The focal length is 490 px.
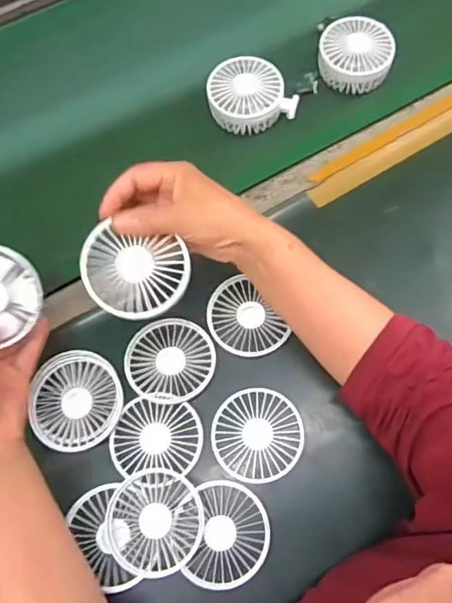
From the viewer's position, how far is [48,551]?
0.40 m

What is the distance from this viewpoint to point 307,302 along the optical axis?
0.42 m

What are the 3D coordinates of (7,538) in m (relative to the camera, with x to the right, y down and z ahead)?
(-0.166, 0.181, 0.383)

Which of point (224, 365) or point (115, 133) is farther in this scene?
point (115, 133)

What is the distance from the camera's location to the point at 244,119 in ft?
1.87

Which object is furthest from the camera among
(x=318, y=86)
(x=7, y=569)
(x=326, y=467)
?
(x=318, y=86)

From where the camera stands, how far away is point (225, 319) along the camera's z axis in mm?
510

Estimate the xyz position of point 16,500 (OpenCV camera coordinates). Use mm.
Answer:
(-164, 157, 397)

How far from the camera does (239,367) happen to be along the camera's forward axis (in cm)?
49.1

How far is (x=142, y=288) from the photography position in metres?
0.41

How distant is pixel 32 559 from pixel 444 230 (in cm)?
51.1

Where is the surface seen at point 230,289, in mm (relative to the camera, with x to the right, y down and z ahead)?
(6, -12, 522)

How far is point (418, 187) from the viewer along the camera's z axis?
1.806 feet

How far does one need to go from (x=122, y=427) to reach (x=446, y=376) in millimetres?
300

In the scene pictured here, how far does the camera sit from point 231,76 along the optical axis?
1.883 feet

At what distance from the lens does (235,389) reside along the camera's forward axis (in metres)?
0.49

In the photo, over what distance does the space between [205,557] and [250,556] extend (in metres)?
0.04

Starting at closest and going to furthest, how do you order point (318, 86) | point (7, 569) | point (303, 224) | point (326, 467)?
point (7, 569) → point (326, 467) → point (303, 224) → point (318, 86)

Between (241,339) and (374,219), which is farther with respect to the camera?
(374,219)

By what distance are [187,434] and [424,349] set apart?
23.2 centimetres

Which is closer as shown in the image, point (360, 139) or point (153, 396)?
point (153, 396)

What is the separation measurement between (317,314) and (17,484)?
28.1 centimetres

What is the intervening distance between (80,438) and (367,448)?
275 millimetres
